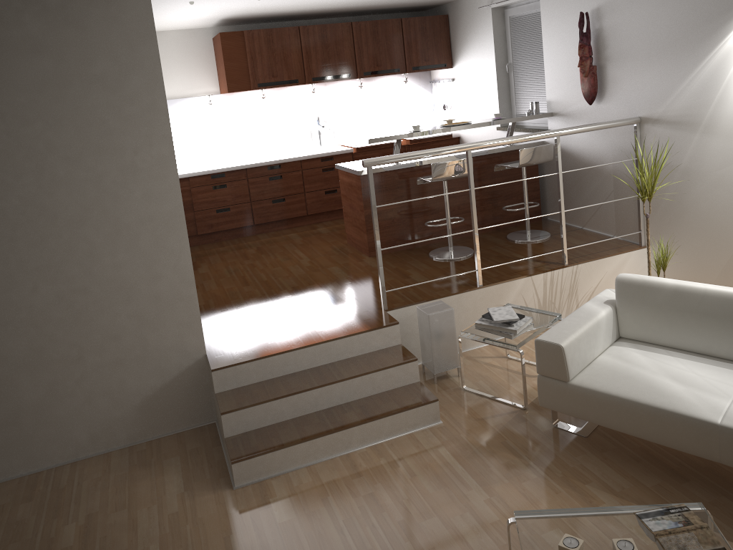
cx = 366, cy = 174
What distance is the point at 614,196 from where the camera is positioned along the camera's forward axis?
5.32m

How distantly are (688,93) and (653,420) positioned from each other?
2488mm

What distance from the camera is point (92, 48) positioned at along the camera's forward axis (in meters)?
3.50

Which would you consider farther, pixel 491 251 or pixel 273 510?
pixel 491 251

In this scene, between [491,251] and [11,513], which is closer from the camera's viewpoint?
[11,513]

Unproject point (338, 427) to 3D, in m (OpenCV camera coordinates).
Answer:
(-0.16, 1.40, 3.46)

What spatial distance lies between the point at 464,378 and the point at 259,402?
4.62 feet

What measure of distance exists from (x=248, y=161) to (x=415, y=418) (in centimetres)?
414

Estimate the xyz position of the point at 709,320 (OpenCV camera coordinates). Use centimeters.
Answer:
(180, 76, 329)

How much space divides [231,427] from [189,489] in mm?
361

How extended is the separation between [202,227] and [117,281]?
3078mm

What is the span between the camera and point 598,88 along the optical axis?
209 inches

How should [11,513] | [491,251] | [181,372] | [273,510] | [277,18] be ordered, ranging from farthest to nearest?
[277,18] > [491,251] > [181,372] > [11,513] > [273,510]

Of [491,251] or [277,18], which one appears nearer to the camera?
[491,251]

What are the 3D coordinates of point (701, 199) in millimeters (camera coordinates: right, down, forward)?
(2399, 178, 4494)

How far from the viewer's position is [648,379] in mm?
3121

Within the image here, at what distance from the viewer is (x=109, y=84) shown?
140 inches

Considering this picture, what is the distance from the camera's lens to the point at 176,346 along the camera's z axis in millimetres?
3833

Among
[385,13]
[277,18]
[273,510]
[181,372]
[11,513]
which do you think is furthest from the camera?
[385,13]

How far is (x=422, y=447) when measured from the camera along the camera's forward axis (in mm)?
3444

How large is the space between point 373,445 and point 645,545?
62.4 inches

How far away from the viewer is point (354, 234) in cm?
592

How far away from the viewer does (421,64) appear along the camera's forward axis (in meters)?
7.44
